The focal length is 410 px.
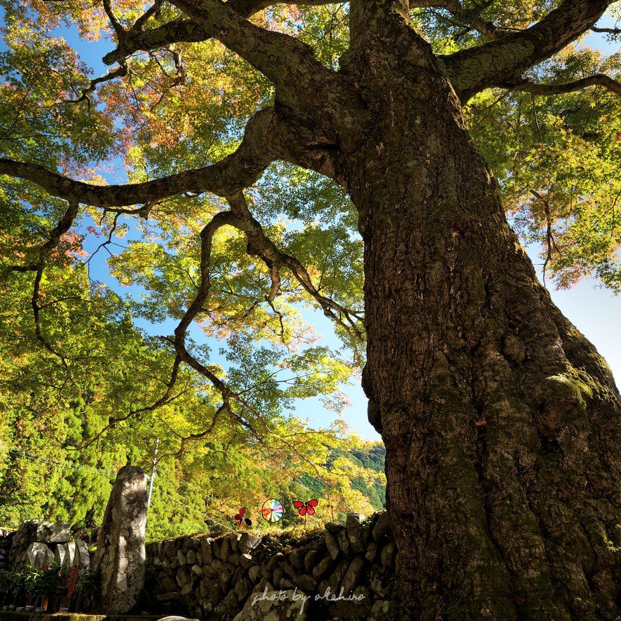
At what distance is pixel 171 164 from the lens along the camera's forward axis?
6863 millimetres

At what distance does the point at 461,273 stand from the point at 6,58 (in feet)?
23.5

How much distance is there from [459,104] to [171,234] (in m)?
6.47

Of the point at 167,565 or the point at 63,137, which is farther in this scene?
the point at 63,137

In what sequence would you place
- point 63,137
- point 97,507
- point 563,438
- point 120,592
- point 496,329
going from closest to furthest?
point 563,438 → point 496,329 → point 120,592 → point 63,137 → point 97,507

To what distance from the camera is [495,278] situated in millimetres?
1928

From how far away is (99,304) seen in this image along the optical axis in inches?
261

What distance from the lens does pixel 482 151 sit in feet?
17.4

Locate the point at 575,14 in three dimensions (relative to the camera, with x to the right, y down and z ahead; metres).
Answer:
(1.93, -2.15, 3.00)

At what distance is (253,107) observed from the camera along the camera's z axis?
6.34 m

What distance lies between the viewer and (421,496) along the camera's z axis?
4.99 ft

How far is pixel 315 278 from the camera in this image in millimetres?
7758

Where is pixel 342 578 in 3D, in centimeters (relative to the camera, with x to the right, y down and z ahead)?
(23, 187, 288)

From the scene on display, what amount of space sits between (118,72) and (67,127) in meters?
1.12

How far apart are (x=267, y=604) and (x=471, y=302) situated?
8.99ft

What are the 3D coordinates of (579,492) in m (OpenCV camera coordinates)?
(0.89, 0.60, 1.37)

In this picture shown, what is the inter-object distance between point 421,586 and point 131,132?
827 centimetres

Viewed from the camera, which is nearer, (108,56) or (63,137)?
(108,56)

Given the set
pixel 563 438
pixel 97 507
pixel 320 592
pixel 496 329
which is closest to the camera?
pixel 563 438

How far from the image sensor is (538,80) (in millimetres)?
5688

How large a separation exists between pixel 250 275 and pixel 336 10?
4269 millimetres

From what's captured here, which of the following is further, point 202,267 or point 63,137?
point 63,137

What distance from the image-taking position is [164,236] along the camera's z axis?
811cm
